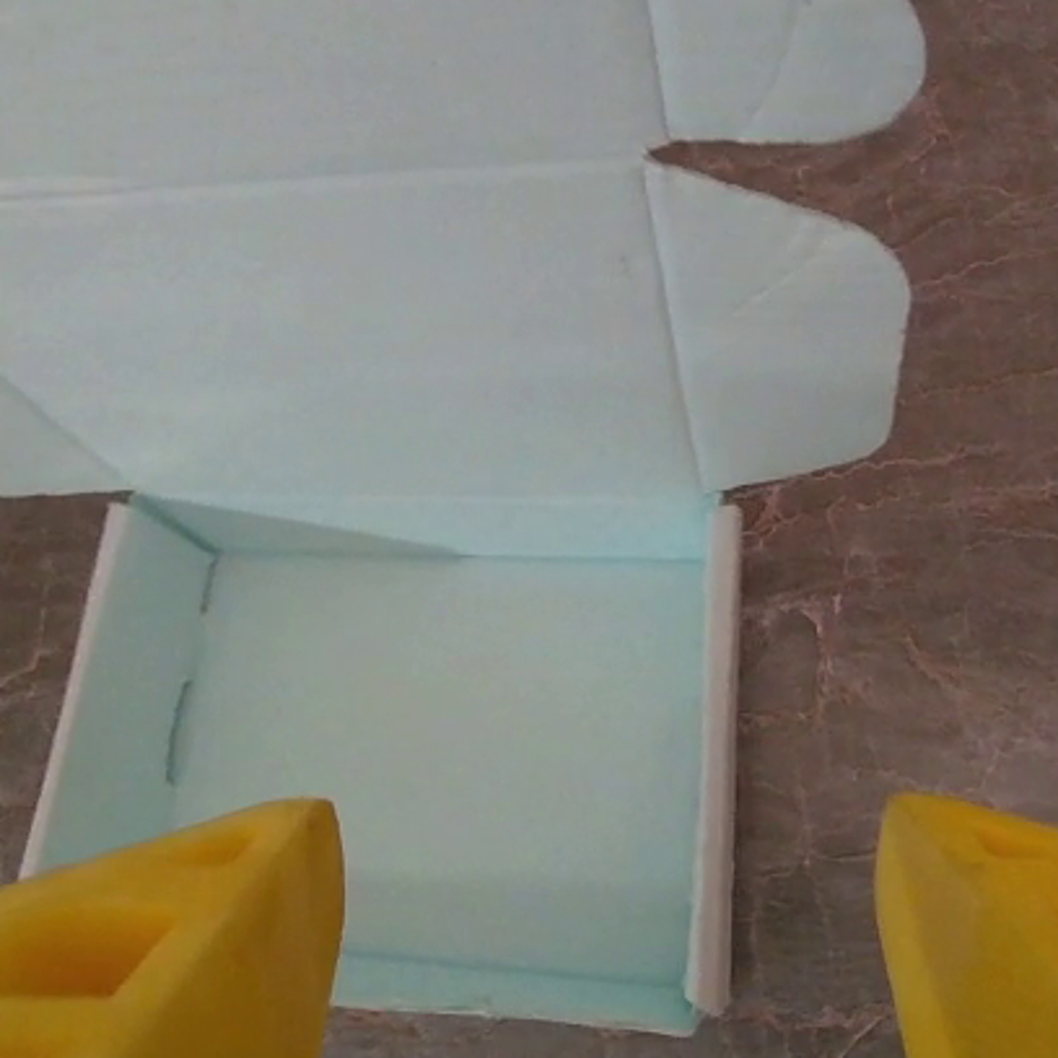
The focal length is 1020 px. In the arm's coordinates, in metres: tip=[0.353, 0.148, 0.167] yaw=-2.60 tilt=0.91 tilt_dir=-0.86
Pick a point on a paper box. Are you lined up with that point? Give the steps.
Paper box: at (263, 221)
Where the gripper would land if it went straight down: (749, 895)
Offset right in the picture ≈ -0.059 m
Offset up in the picture ≈ 0.095 m
Picture right, in the arm's axes = (cos(yaw), sin(yaw)) = (cos(-2.60), sin(-2.60)) = (-0.857, -0.516)
Picture up, in the arm's axes = (-sin(yaw), cos(yaw)) = (0.516, -0.857)
Move = offset right × picture right + offset up × picture up = -0.059 × (-0.857, -0.516) + 0.095 × (0.516, -0.857) = (0.100, -0.051) m
Goal = tip + move = (0.353, 0.148) + (0.100, -0.051) = (0.453, 0.097) m
Length of the move = √(0.100² + (-0.051)²) = 0.112 m
Lined up (within 0.02 m)? 0.112 ≥ 0.02, so no
